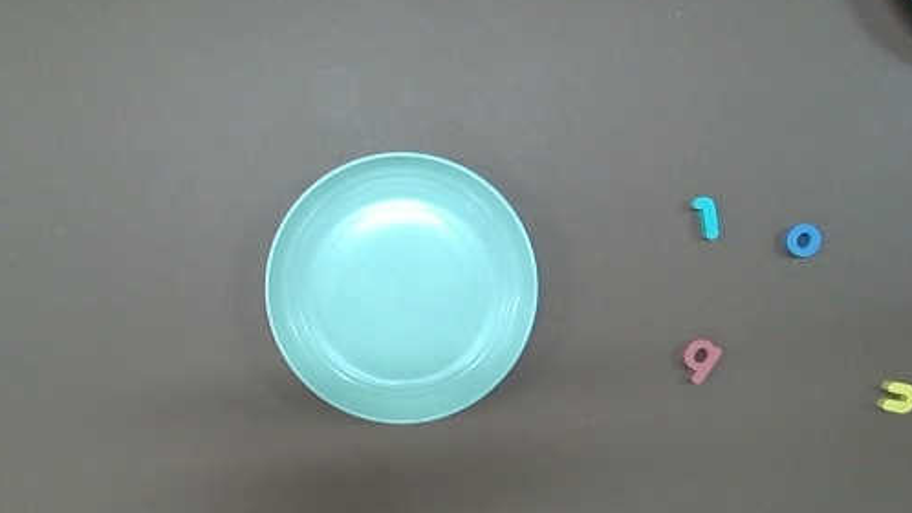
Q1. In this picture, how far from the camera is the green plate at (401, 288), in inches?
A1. 21.1 in

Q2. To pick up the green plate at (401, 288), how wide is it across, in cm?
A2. 19.8 cm

